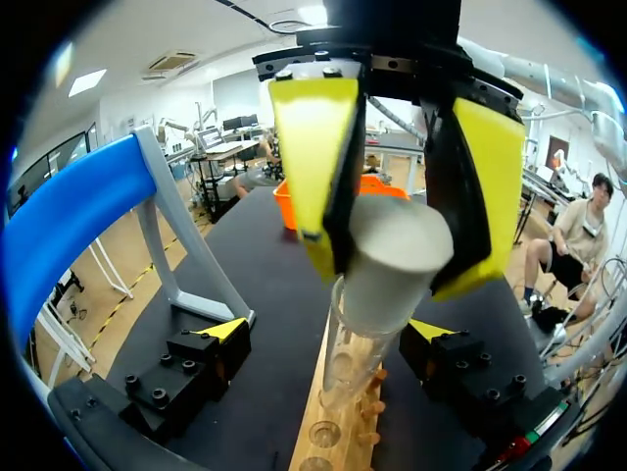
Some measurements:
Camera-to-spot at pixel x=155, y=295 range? About 0.29 metres.
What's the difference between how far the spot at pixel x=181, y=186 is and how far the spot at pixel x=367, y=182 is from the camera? About 2.70 metres.
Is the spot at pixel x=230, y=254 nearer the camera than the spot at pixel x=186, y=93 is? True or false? True.
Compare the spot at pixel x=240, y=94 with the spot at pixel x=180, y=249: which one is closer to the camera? The spot at pixel x=180, y=249.
